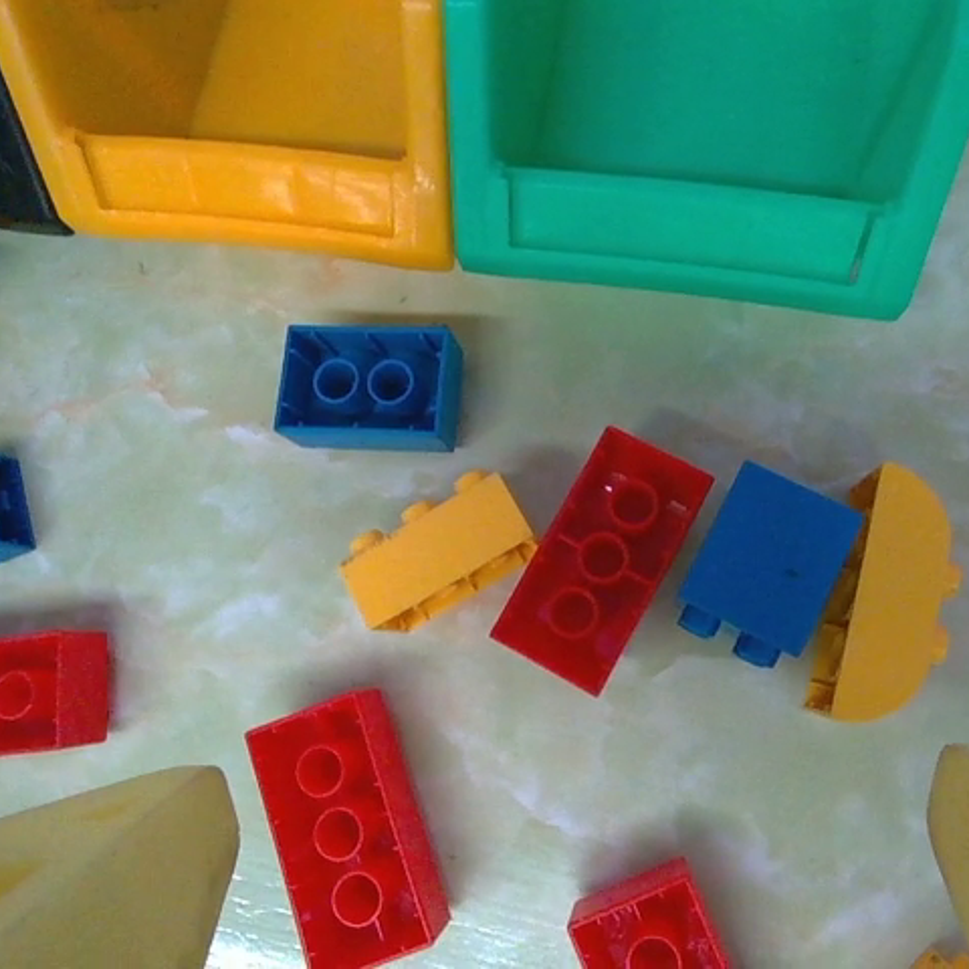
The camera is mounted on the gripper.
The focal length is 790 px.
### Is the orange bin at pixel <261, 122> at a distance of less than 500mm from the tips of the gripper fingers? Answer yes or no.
Yes

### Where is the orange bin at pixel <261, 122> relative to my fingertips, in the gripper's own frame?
Left: 104mm; up: 73mm; forward: 221mm

